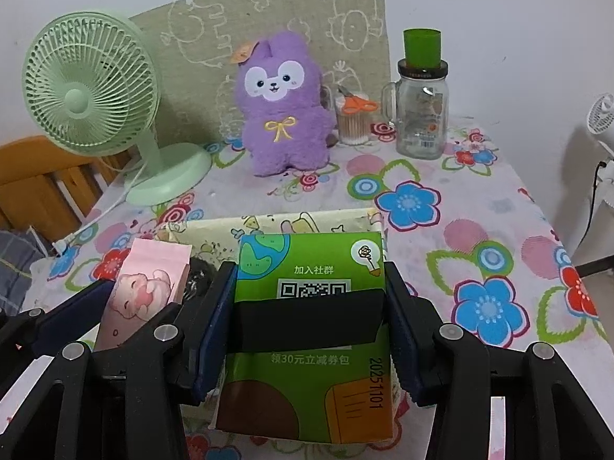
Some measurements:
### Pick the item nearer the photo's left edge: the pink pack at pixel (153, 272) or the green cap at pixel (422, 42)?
the pink pack

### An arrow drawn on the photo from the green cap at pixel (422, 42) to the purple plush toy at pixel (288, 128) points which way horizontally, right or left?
left

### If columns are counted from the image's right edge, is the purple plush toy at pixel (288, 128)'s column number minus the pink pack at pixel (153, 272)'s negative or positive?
negative

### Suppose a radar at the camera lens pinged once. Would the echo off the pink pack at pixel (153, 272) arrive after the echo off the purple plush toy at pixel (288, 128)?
no

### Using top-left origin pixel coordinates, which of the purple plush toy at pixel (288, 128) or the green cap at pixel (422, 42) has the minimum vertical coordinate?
the green cap

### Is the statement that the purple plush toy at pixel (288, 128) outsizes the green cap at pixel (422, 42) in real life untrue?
no

